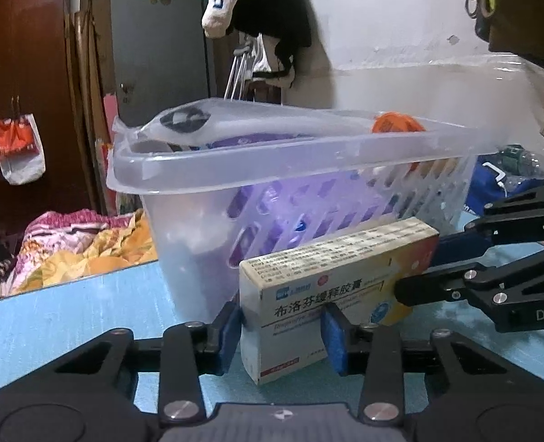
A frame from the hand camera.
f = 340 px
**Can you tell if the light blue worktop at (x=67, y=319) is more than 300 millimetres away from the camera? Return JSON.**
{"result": false}

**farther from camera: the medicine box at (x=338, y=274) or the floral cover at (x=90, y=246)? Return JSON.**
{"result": "floral cover"}

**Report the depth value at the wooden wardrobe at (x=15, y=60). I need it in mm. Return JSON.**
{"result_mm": 1504}

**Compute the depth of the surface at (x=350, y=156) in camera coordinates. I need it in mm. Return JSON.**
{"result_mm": 163}

